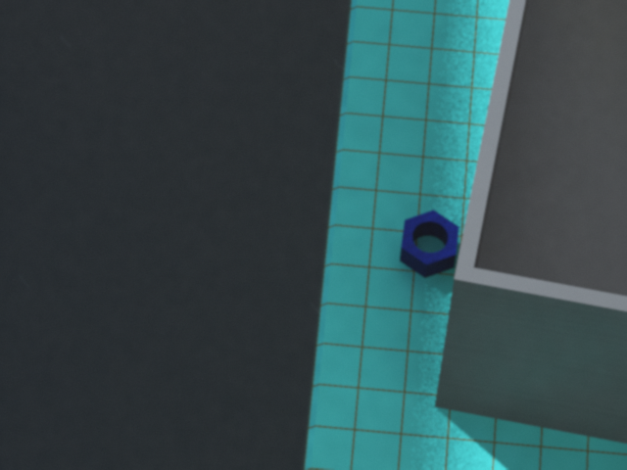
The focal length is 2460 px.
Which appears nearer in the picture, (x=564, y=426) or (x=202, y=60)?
(x=564, y=426)

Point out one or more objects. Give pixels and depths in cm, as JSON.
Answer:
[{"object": "nut", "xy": [434, 229], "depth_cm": 71.8}]

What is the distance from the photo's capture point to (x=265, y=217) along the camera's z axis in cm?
167.0

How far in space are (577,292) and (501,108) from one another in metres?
0.058

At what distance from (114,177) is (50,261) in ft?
0.254

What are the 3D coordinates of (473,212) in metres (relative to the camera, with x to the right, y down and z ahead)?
(0.042, -0.006, 0.639)

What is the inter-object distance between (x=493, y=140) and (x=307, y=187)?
103.4cm

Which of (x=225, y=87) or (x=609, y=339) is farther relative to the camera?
(x=225, y=87)

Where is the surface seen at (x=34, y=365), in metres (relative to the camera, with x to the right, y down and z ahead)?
(-0.182, 0.086, 1.610)

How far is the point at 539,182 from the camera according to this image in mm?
728

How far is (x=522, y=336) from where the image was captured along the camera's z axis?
648 mm

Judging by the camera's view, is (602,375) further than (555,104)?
No

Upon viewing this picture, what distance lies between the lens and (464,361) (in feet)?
2.189

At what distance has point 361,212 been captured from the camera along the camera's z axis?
0.725 meters

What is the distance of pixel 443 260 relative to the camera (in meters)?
0.710

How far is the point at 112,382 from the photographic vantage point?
1606 millimetres

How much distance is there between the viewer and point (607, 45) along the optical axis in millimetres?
753
